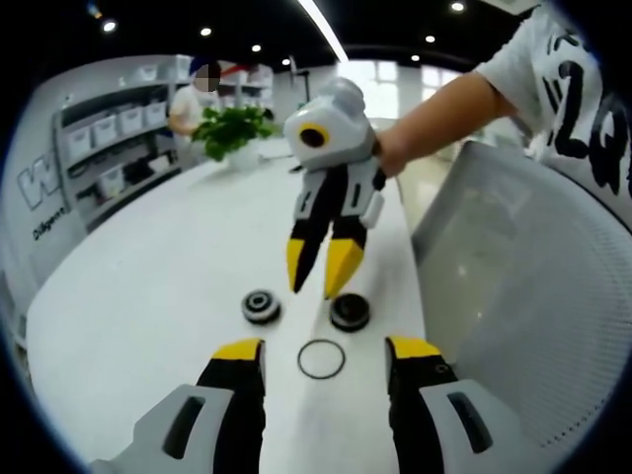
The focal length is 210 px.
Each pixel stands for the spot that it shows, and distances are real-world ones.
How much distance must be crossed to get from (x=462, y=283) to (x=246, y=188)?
1.986ft

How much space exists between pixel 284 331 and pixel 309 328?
0.085 feet

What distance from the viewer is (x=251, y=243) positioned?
342mm

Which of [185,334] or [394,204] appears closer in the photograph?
[185,334]

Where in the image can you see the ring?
[321, 358]

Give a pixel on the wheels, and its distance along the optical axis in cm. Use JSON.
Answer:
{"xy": [260, 306], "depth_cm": 20.6}

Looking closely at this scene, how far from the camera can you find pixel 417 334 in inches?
7.30

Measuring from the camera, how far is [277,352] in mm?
181

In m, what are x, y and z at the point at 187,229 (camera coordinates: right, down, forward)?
(-0.309, -0.029, 0.408)

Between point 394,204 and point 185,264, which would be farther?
point 394,204

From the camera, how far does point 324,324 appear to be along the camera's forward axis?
208mm

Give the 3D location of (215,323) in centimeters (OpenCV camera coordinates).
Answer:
(-12.3, 9.4, 20.8)

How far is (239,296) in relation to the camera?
24.4cm

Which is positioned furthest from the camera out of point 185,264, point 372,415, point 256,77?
point 256,77

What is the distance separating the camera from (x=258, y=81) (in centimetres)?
317.2

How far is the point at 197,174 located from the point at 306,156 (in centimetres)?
102.8

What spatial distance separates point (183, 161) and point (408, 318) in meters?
2.654

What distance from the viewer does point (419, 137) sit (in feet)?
0.755

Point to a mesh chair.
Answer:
[533, 295]

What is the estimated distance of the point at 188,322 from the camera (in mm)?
206
